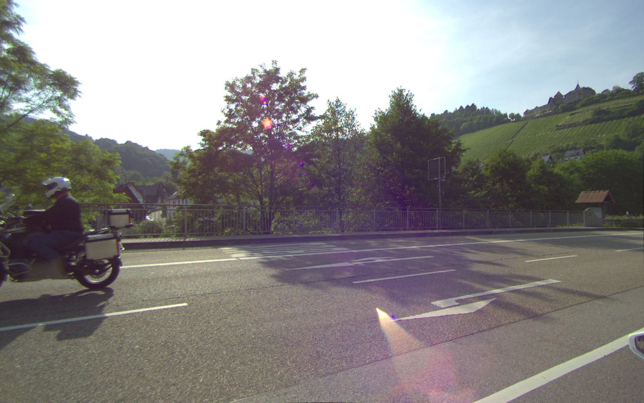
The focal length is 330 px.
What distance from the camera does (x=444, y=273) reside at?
7.18m

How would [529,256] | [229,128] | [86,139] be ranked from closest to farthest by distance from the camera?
[529,256]
[86,139]
[229,128]

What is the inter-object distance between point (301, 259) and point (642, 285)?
276 inches

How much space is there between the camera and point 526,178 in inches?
2019

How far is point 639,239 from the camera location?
15735 mm

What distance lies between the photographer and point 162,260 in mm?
5837

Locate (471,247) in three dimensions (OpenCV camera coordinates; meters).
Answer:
(5.20, 1.45, 11.66)

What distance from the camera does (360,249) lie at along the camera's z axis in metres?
10.6

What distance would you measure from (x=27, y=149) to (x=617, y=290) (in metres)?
20.7

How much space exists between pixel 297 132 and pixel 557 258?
61.7 feet

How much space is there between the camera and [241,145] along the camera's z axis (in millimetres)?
20552

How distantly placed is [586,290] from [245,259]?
714 cm

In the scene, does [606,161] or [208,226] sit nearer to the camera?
[208,226]

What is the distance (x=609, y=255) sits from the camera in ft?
34.2

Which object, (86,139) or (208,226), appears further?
(208,226)

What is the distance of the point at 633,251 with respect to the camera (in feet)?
37.4

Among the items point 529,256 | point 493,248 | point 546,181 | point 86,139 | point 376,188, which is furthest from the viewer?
point 546,181

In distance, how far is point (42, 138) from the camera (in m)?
16.6

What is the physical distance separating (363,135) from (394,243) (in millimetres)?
17804

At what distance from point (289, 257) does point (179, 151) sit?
43.3ft

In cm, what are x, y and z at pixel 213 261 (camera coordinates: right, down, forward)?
(-269, 135, 801)

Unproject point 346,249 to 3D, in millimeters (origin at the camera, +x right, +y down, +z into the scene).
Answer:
(707, 1371, 10396)

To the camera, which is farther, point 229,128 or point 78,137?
point 229,128
